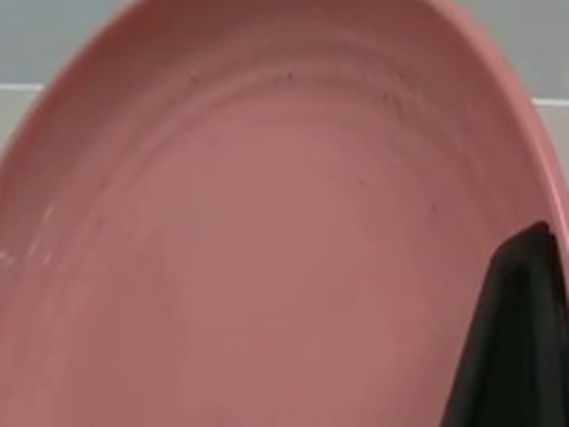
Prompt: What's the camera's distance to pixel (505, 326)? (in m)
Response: 0.098 m

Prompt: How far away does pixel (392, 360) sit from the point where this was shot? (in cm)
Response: 15.0 cm

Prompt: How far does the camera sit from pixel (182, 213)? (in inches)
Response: 7.6 in

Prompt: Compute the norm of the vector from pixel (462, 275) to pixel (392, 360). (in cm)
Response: 2.0 cm

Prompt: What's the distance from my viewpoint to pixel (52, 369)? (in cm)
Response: 20.9 cm

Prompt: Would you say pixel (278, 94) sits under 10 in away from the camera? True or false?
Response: True

